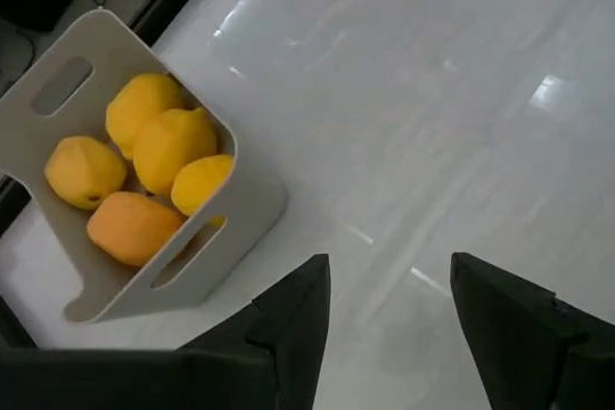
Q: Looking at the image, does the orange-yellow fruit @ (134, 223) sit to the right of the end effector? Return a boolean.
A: false
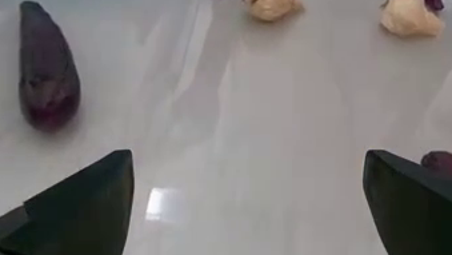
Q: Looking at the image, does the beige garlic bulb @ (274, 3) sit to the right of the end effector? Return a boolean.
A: true
